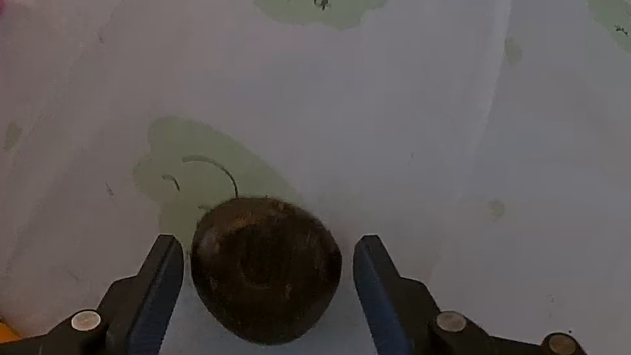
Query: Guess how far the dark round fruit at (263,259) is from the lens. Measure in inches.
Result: 4.0 in
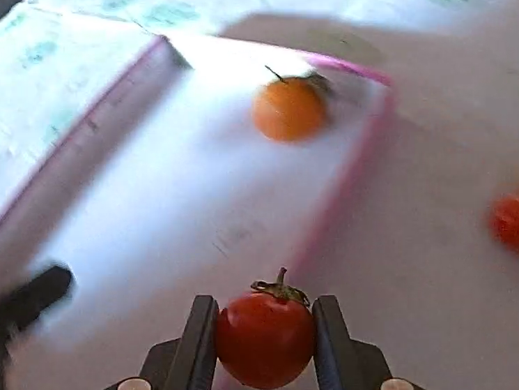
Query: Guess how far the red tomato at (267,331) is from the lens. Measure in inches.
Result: 4.2 in
